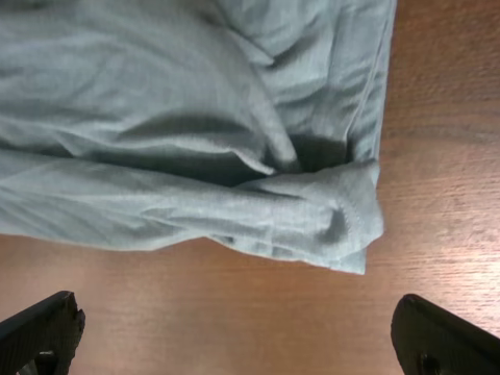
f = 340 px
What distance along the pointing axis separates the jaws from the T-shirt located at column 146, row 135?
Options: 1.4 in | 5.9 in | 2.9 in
5.9 in
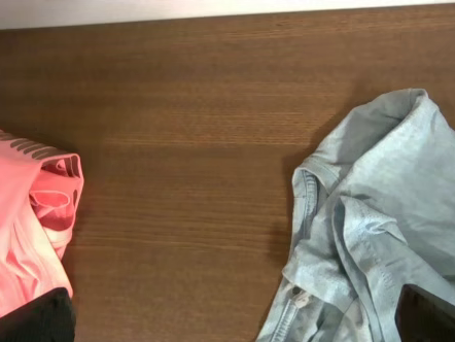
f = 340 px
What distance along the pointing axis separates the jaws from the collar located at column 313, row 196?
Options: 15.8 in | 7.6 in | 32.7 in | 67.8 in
7.6 in
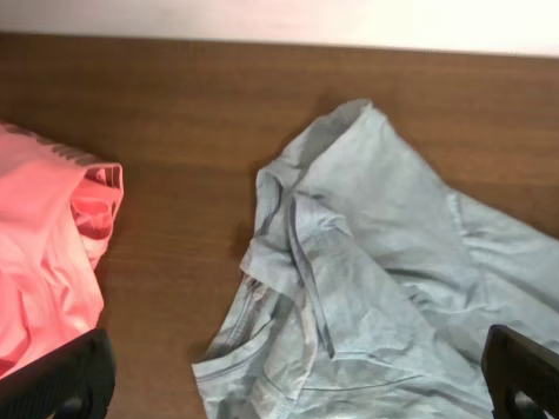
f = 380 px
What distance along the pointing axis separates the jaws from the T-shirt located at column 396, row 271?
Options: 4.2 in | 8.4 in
8.4 in
